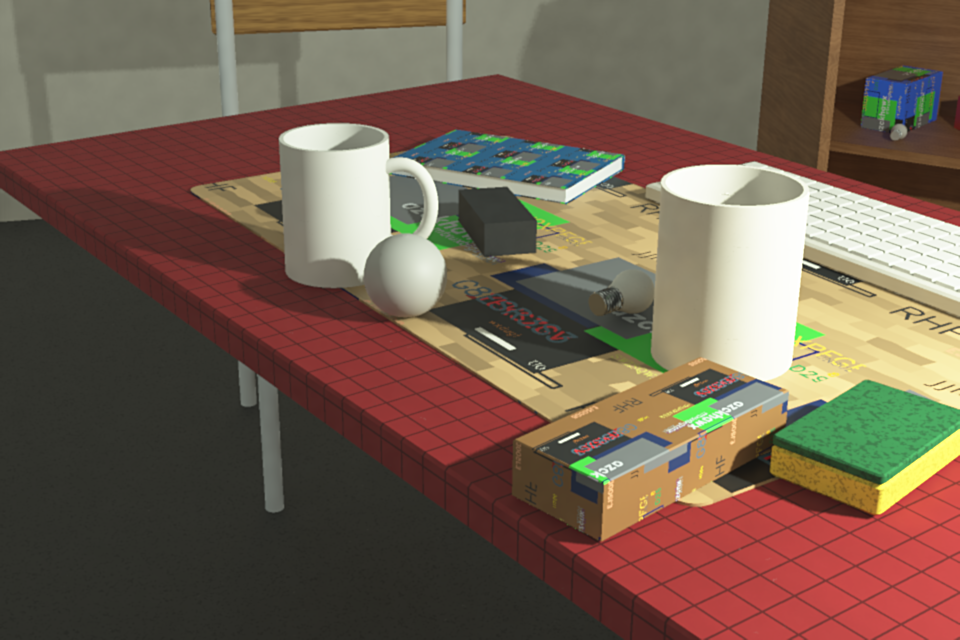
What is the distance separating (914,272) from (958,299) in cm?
4.6

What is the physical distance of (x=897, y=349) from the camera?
89.1 centimetres

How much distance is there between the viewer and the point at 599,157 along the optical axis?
49.38 inches

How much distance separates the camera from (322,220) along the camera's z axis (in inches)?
38.06

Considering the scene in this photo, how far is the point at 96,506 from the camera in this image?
83.76 inches

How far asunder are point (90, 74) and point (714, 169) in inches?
107.23

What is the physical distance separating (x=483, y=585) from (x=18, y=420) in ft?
3.130

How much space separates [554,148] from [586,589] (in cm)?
68.5

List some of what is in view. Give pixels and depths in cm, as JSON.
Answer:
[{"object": "mug", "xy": [729, 268], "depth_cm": 81.2}]

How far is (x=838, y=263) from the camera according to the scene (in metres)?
1.020

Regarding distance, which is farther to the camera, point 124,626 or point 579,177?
point 124,626

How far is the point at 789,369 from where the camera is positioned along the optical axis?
33.90 inches

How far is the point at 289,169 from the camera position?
3.169ft

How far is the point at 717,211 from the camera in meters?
0.801

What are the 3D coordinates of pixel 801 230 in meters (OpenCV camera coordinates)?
(0.193, -0.054, 0.825)

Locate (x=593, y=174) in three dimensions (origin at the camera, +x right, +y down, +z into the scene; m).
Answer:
(0.100, -0.129, 1.214)

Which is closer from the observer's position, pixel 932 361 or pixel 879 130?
pixel 932 361

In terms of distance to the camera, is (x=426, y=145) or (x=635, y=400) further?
(x=426, y=145)
